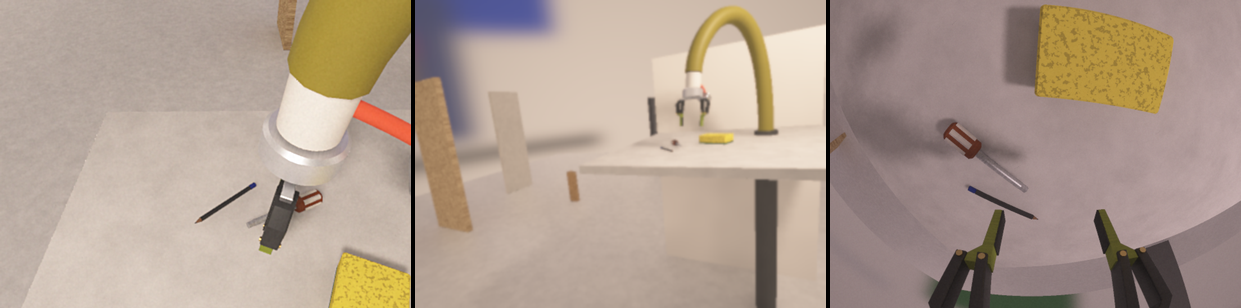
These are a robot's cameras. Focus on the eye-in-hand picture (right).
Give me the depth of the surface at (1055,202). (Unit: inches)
9.6
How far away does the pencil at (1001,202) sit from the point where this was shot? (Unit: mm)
243
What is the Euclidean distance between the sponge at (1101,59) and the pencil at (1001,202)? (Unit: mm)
213
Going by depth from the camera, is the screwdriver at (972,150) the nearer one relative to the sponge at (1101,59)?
no
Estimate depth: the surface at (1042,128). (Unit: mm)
184
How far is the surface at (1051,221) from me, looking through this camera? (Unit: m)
0.268
